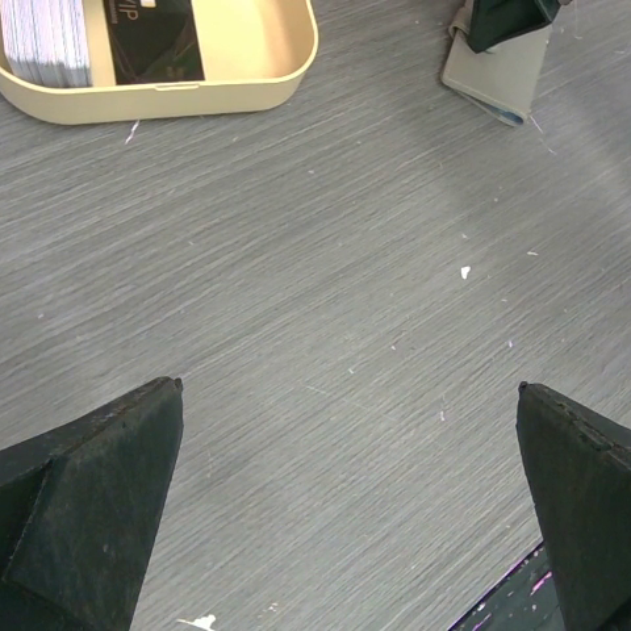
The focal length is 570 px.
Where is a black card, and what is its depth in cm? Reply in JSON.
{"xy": [154, 38], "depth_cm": 34.0}
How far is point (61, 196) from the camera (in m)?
0.324
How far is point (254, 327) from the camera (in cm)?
35.1
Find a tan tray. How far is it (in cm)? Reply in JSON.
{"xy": [258, 33], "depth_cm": 37.4}
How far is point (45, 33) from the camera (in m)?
0.264
